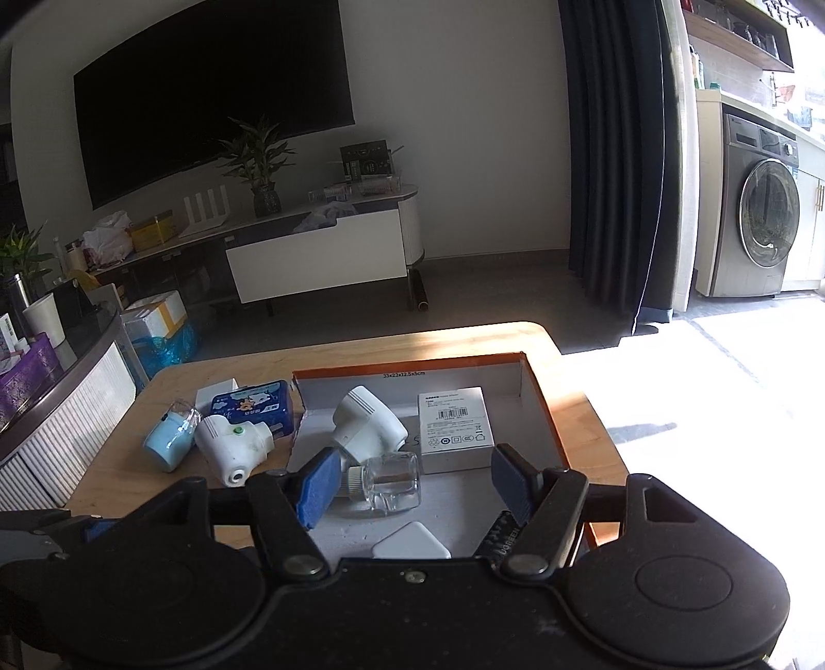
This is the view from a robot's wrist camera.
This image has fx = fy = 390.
| the small white carton at column 457, row 436 width | 0.056 metres |
| far object the blue plastic case at column 267, row 403 vs the orange-rimmed box at column 459, row 508 | the blue plastic case |
| distance the blue plastic case at column 267, row 403 to the orange-rimmed box at column 459, row 508 | 0.209 metres |
